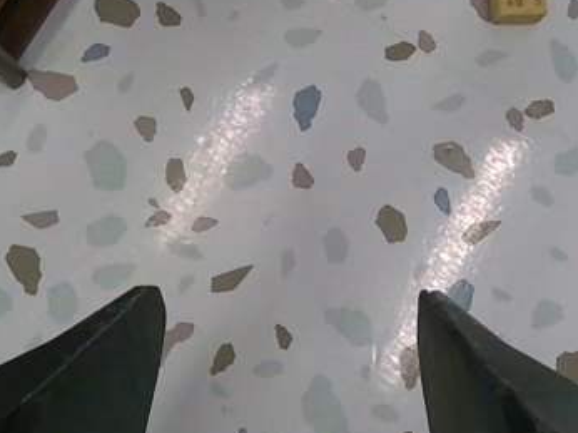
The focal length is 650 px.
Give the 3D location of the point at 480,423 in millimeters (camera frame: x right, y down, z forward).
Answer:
(28, 30, 94)

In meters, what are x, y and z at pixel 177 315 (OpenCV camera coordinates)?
(-0.043, 0.039, 0.261)

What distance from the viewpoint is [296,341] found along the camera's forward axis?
262 mm

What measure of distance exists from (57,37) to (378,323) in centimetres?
17.6

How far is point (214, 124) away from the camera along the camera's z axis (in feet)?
0.885

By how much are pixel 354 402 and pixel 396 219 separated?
7.5 centimetres

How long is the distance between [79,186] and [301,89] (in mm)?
98

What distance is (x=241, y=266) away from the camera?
0.867ft

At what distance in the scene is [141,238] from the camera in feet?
0.862

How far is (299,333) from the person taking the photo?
26.3 cm

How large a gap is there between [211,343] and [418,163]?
0.113 meters

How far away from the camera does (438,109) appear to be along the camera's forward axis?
0.907ft

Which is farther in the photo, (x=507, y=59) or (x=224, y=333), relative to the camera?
(x=507, y=59)

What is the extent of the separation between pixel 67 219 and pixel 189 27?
0.306 feet

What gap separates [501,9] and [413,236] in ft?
0.343

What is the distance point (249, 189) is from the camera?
268mm

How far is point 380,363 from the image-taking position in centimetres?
26.4

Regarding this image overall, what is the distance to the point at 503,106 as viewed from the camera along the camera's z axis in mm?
279

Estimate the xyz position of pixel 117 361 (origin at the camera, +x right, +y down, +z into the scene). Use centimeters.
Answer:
(-3.0, 2.5, 11.6)

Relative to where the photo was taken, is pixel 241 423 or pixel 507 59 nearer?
pixel 241 423
